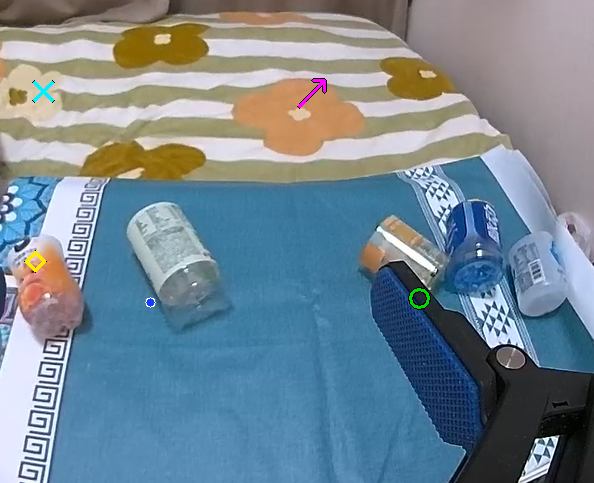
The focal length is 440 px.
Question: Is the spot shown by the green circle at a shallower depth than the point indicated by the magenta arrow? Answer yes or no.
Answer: Yes.

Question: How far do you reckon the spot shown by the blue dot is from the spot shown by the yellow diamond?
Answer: Around 0.118m, point to point.

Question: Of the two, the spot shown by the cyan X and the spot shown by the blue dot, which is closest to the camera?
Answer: The spot shown by the blue dot is closer to the camera.

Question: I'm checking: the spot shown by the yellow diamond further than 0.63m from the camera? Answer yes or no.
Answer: No.

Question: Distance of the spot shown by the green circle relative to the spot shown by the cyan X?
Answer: Somewhere around 1.105m.

